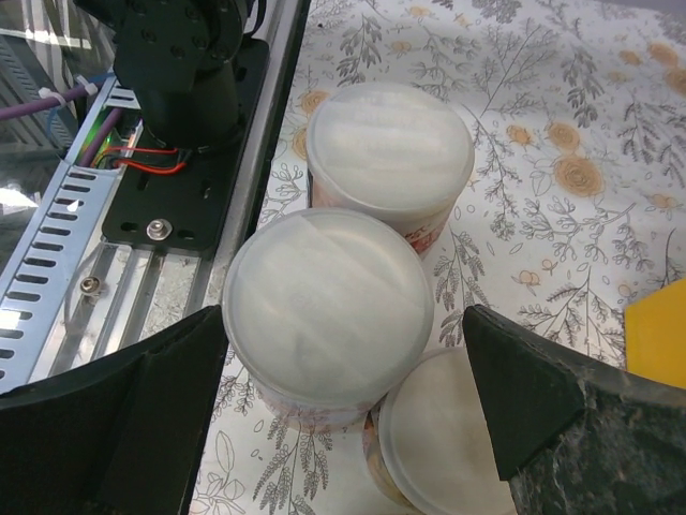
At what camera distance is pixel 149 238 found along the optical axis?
0.835 ft

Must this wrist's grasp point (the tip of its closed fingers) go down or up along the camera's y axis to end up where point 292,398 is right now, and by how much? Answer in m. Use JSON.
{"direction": "down", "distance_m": 0.020}

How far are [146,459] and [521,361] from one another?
8.9 centimetres

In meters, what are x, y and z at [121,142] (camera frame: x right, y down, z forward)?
(-0.161, -0.086, 0.298)

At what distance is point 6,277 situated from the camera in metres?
0.243

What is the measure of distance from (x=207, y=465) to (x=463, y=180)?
0.184m

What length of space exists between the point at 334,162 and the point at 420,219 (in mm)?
38

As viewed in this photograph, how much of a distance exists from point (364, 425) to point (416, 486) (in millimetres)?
72

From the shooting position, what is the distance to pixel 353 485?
0.213 m

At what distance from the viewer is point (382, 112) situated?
0.544ft

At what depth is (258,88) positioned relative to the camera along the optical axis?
1.060 feet

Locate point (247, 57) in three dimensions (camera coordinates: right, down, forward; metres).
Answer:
(-0.080, -0.164, 0.334)

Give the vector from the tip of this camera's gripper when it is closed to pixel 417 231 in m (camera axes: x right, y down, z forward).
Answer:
(0.029, -0.031, 0.016)

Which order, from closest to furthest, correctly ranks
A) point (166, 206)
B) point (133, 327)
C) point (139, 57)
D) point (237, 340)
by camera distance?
point (237, 340) → point (139, 57) → point (133, 327) → point (166, 206)

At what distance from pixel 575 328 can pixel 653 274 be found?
0.081 metres

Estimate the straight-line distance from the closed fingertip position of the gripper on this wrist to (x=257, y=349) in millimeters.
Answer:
38

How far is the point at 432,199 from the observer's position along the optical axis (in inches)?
6.05

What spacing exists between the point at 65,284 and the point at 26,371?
51 mm

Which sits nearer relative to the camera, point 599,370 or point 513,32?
point 599,370

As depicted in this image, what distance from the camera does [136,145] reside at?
285mm

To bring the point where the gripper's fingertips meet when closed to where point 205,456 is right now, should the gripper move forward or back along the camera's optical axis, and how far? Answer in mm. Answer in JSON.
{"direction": "forward", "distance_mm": 63}

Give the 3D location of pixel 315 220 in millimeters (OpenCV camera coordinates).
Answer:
(-10, -14, 140)

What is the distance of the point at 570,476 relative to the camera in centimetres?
8.0

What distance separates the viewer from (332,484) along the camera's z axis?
0.213 m

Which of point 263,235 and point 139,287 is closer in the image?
point 263,235

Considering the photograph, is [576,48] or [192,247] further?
[576,48]

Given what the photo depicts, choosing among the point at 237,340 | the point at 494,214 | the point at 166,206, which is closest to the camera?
the point at 237,340
